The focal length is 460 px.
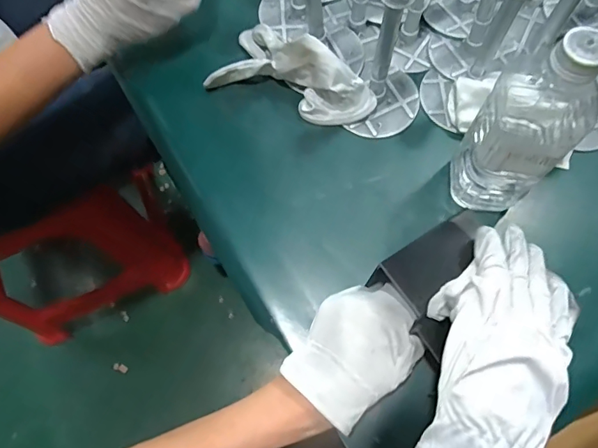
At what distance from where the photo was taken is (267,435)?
347mm

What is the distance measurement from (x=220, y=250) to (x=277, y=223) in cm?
6.2

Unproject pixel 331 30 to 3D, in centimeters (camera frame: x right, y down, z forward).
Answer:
(3.7, -22.0, 52.6)

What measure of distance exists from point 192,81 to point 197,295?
771 mm

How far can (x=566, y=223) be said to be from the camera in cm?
45.5

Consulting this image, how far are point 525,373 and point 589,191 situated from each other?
0.251 meters

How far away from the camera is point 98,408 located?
117.9 cm

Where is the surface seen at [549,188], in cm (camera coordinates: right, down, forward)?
(25.5, -3.6, 47.1)

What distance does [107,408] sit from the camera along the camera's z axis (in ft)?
3.890

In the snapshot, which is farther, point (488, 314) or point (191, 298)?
point (191, 298)

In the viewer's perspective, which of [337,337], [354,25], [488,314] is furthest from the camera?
[354,25]

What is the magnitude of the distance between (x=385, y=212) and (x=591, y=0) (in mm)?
341

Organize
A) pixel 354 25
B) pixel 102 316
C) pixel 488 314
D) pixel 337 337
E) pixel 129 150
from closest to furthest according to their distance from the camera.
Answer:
pixel 488 314, pixel 337 337, pixel 354 25, pixel 129 150, pixel 102 316

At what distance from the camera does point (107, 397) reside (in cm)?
118.5

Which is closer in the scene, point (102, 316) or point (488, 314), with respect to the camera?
point (488, 314)

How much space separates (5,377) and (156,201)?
636 mm

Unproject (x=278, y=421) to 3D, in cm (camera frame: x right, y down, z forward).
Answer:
(-1.5, 15.0, 35.1)

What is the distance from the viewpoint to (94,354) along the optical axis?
116.3 centimetres

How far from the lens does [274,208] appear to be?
464 millimetres

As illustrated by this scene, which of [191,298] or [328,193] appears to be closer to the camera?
[328,193]

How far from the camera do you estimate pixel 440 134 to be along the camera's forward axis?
1.587 feet

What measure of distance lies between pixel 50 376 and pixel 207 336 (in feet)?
1.274

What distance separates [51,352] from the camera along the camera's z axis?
1.127m
